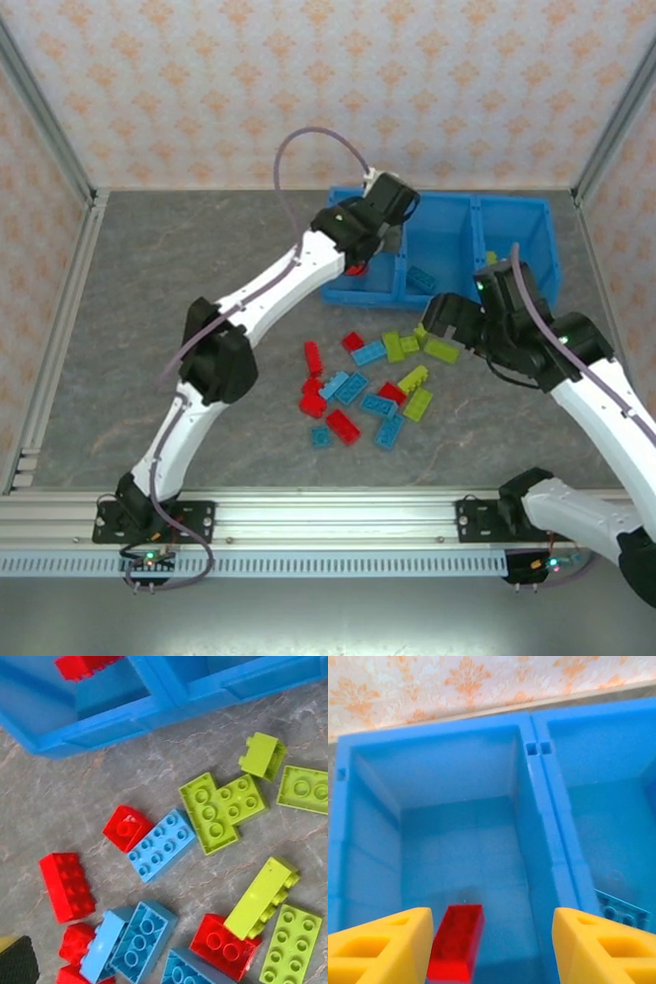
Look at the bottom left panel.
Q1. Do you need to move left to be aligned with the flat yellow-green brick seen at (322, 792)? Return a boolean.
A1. false

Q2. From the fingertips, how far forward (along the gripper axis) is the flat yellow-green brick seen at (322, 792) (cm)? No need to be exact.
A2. 20

